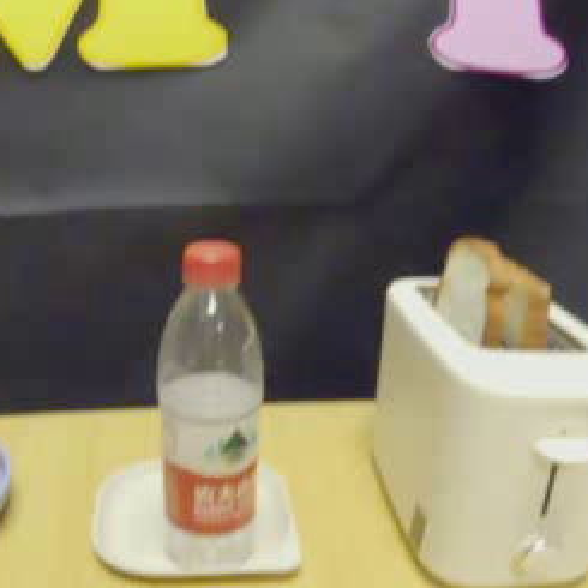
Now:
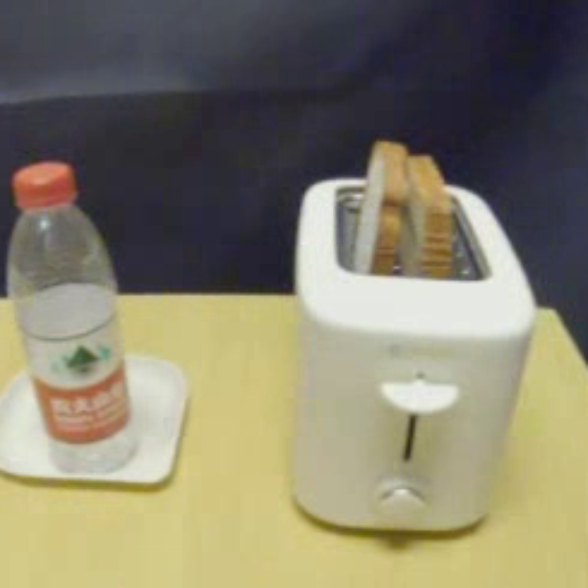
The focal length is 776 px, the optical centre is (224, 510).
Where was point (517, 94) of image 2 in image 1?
[496, 205]
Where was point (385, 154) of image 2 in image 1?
[469, 249]
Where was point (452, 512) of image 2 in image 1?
[576, 563]
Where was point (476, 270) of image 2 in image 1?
[571, 344]
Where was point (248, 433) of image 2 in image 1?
[352, 520]
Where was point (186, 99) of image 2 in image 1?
[213, 213]
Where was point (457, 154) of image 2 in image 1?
hidden
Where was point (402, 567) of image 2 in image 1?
out of view
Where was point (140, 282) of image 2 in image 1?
hidden
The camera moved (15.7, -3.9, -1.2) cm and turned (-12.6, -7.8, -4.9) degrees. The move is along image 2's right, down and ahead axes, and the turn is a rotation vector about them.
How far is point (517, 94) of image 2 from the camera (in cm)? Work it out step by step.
Match in image 1: (496, 205)
Lens distortion: too large to triangulate
Depth by eye: about 62.3 cm
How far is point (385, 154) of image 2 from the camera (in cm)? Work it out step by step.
Match in image 1: (469, 249)
Lens distortion: too large to triangulate
Depth by eye: about 42.5 cm
